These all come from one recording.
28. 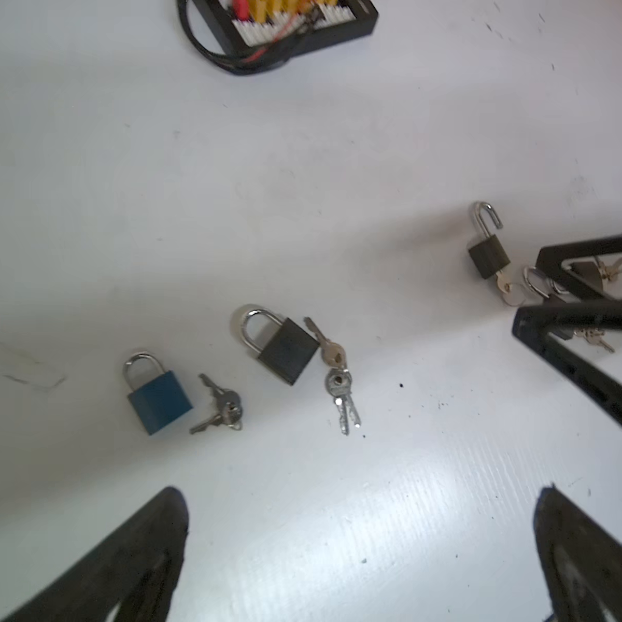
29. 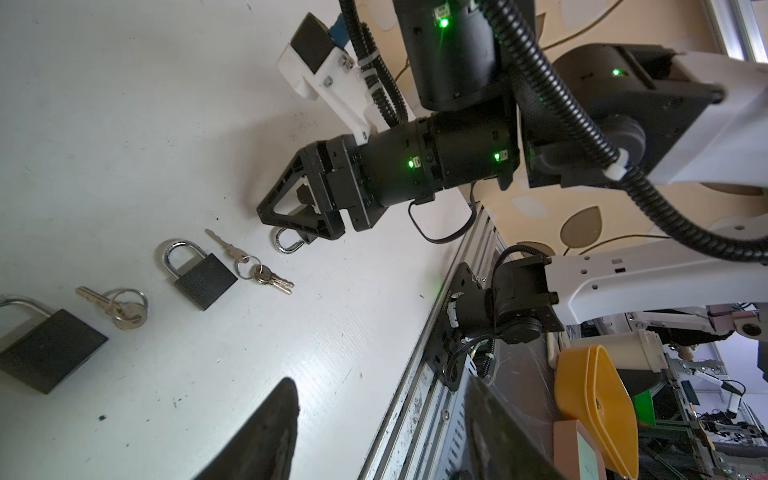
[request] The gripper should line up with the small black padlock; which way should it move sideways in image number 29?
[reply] Left
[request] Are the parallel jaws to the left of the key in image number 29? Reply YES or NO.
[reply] NO
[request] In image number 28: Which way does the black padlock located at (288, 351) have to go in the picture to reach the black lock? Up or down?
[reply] Up
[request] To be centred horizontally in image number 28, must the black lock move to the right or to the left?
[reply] Left
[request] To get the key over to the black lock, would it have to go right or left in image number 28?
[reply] Right
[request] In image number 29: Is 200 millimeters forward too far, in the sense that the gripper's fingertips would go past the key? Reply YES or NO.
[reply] YES
